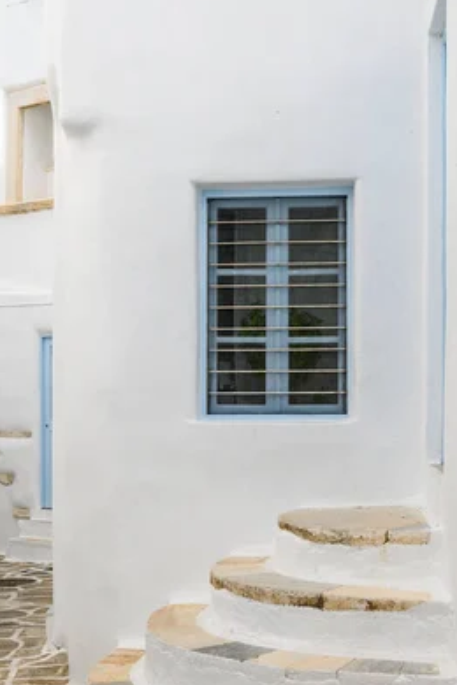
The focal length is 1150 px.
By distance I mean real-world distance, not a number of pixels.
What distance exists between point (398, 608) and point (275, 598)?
59 centimetres

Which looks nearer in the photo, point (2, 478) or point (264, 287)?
point (264, 287)

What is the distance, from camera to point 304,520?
6.18 m

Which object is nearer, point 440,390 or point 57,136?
point 440,390

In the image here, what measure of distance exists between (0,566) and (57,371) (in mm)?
5477

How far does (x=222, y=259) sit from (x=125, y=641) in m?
2.39

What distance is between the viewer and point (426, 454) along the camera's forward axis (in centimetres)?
666

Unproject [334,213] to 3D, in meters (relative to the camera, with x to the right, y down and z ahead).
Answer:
(0.65, -0.79, 7.06)

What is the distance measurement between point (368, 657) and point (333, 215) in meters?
2.98

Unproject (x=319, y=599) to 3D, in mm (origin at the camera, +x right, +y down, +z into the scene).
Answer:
(415, 1180, 5229)

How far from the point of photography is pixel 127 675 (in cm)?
575

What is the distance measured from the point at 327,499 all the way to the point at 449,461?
5.29 ft

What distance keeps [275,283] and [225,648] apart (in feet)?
8.40

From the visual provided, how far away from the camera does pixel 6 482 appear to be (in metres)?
13.3

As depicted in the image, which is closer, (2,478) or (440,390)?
(440,390)

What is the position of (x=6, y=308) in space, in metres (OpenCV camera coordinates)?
(-2.59, -0.40, 13.54)

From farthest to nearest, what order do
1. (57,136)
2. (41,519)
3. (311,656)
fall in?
(41,519), (57,136), (311,656)

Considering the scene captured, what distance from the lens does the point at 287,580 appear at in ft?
18.6

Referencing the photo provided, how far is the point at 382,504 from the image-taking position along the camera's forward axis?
6795 mm

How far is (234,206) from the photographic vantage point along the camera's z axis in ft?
23.3

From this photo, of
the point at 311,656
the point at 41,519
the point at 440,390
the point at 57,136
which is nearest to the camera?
the point at 311,656

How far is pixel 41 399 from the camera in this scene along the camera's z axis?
1307 centimetres

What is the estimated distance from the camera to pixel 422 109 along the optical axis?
6806 millimetres
